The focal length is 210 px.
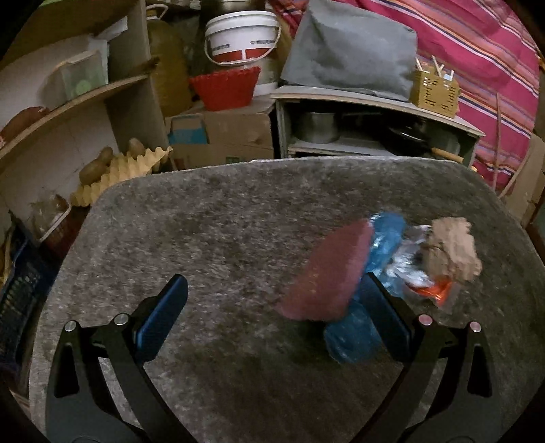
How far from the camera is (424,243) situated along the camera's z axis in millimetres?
119

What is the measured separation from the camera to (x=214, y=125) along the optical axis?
21.51 inches

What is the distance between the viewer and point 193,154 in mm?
619

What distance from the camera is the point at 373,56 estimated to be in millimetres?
465

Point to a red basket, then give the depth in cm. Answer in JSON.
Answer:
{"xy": [225, 89], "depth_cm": 52.9}

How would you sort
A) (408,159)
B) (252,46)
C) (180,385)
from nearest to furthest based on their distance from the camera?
(180,385)
(408,159)
(252,46)

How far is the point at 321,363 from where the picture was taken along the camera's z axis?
0.376 ft

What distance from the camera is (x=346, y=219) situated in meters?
0.212

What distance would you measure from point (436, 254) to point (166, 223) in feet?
0.854

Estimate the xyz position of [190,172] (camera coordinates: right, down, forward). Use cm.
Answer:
(-11.9, -6.5, 28.4)

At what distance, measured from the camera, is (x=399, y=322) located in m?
0.064

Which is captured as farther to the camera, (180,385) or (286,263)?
(286,263)

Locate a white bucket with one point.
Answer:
(242, 34)

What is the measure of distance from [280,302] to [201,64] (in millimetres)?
952

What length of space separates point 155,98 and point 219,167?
0.445m

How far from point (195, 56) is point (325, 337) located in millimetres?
1015

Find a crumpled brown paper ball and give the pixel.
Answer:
(453, 249)

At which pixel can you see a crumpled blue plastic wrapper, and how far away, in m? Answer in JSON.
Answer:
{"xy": [385, 249], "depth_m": 0.134}

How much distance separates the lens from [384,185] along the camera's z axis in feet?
0.821

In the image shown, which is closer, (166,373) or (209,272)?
(166,373)

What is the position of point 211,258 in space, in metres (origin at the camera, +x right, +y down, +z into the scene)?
(-0.056, 0.038, 0.187)
